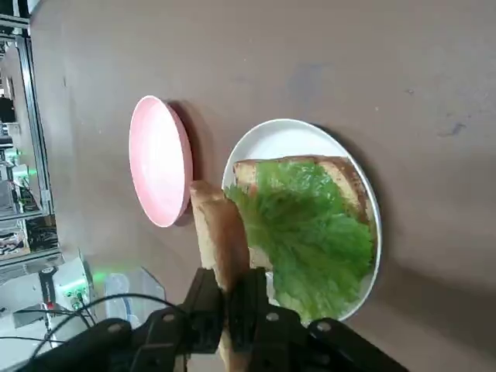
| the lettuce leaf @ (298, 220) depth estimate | 229 millimeters. |
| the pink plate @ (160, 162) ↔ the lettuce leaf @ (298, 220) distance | 325 millimeters. |
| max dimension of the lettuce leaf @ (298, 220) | 130 millimeters. |
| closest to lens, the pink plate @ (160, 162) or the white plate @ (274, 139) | The white plate. |
